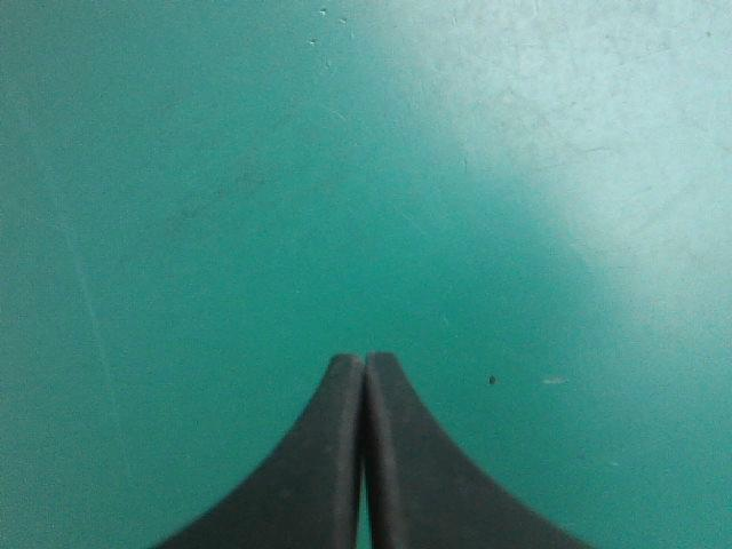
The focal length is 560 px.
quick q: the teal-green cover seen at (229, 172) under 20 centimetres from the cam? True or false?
False
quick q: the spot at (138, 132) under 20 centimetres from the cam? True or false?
False
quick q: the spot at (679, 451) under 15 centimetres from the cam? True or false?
False
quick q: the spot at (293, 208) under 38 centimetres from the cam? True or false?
True
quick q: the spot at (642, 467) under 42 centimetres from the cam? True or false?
True
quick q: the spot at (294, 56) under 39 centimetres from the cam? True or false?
True
